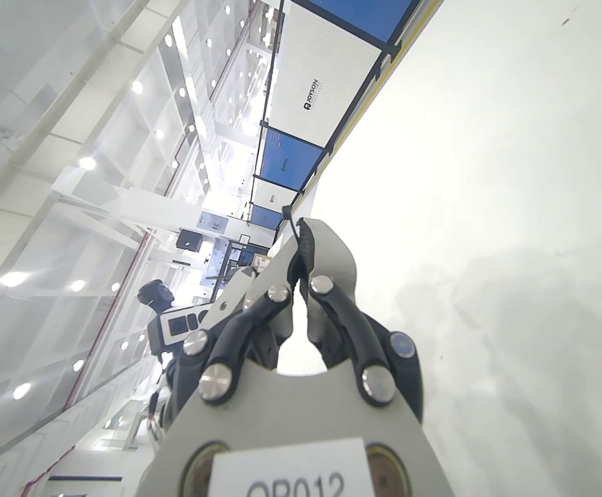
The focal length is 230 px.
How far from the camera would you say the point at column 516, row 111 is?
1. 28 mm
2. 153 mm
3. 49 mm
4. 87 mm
2. 153 mm
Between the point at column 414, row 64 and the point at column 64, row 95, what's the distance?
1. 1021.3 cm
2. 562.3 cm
2. 562.3 cm
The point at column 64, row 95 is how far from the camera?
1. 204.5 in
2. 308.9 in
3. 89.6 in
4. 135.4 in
4. 135.4 in
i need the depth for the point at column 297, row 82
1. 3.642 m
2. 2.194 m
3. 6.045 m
2. 2.194 m
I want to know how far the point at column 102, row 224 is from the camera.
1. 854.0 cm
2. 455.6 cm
2. 455.6 cm
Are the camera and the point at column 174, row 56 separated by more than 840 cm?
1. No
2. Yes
1. No
